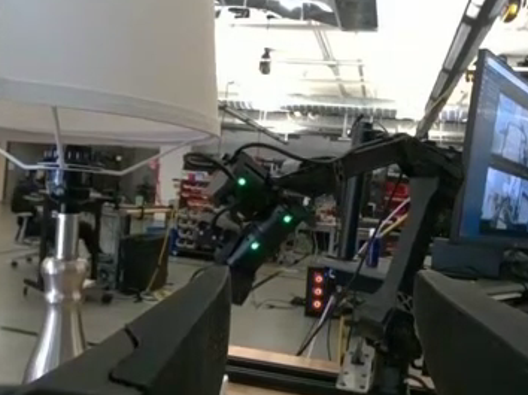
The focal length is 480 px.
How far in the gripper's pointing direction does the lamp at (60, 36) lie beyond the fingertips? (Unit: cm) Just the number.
26.6
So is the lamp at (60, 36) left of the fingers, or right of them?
left
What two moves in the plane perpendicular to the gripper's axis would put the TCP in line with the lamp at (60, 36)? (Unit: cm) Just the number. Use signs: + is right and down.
(-16.8, -5.1)
